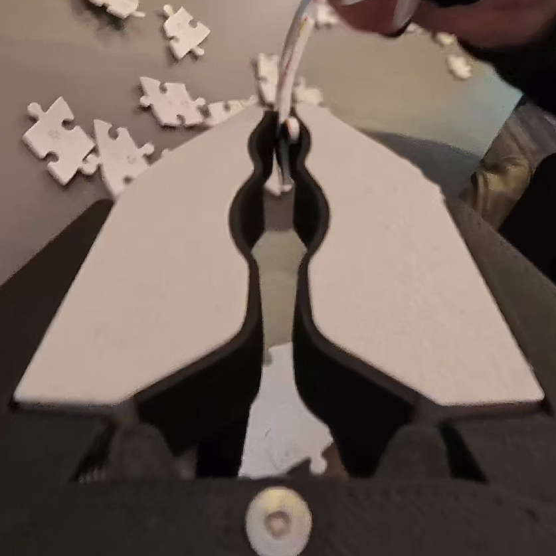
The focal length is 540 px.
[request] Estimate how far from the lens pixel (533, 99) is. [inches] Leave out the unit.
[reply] 14
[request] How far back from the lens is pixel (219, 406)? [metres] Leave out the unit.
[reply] 0.08
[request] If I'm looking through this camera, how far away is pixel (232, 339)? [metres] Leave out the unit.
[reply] 0.07
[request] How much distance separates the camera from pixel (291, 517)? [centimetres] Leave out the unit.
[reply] 6
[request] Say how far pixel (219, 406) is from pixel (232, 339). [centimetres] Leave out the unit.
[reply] 1
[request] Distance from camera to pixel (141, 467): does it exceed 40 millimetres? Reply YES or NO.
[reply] YES.
